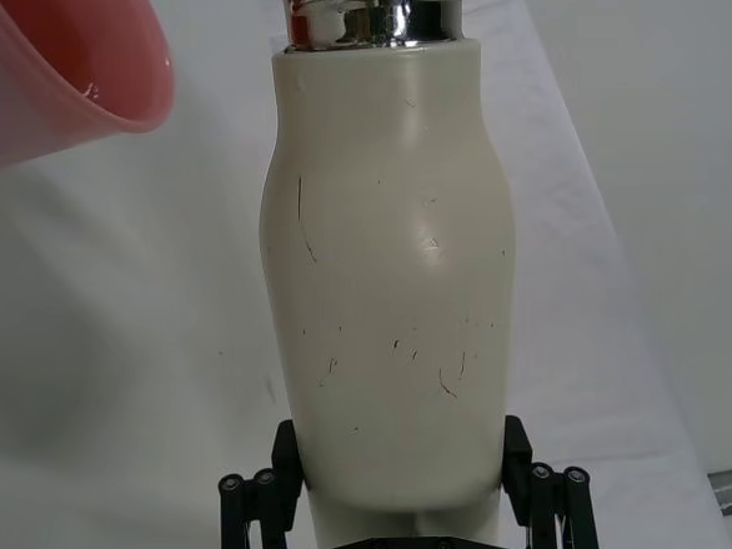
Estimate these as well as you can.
The spot at (521,165) is at a depth of 565 millimetres.
Relative to the camera, the spot at (222,437) sits at a depth of 261 millimetres.
The camera's distance to the spot at (600,477) comes out to 474 millimetres.
From where the picture was taken, the spot at (38,181) is about 195 millimetres away.
